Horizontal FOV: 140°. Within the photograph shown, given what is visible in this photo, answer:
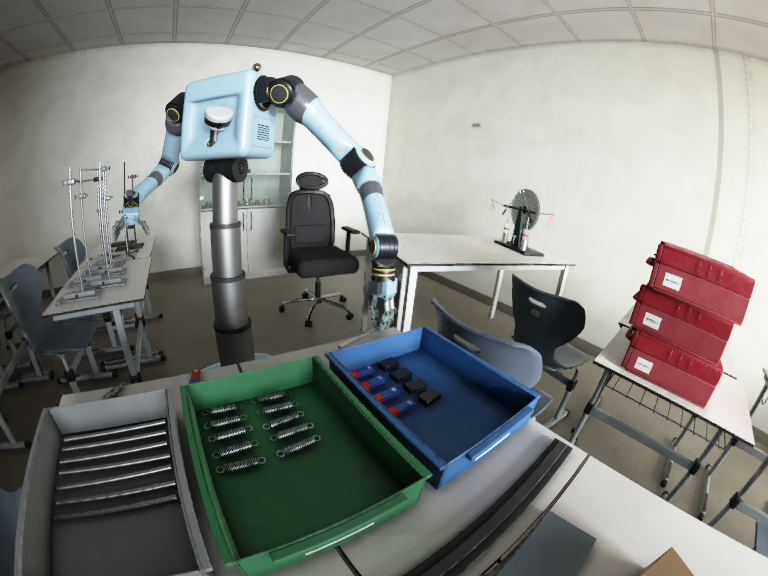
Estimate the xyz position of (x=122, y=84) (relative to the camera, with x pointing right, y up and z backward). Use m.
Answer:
(-2.726, 2.121, -1.978)

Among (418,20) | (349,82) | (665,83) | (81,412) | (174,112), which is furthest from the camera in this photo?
(349,82)

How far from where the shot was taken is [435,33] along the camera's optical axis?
2322 millimetres

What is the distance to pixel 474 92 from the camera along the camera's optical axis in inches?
110.85

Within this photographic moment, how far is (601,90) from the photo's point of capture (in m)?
1.780

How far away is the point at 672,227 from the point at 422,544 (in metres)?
2.525

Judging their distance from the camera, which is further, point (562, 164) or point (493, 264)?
point (562, 164)

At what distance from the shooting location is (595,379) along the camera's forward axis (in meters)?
1.916

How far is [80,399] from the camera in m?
0.459

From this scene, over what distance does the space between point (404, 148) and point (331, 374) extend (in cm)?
382.1

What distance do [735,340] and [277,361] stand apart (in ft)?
9.256

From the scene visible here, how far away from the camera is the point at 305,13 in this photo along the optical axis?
6.569 feet

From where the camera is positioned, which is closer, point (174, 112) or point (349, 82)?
point (174, 112)

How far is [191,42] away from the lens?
7.303ft

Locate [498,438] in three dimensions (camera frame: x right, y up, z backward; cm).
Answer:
(19.8, -26.0, -47.8)

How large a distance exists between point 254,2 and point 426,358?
296.0cm

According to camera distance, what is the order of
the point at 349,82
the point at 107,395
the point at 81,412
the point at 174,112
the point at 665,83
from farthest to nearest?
the point at 349,82, the point at 665,83, the point at 174,112, the point at 107,395, the point at 81,412

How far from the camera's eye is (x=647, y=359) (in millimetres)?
744

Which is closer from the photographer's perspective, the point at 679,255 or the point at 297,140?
the point at 679,255

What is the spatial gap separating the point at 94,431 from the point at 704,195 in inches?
123.34

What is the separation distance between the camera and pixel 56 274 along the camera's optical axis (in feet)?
7.007

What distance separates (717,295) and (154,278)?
4.305m

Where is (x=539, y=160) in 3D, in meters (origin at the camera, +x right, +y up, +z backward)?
(1.391, 1.141, -2.428)
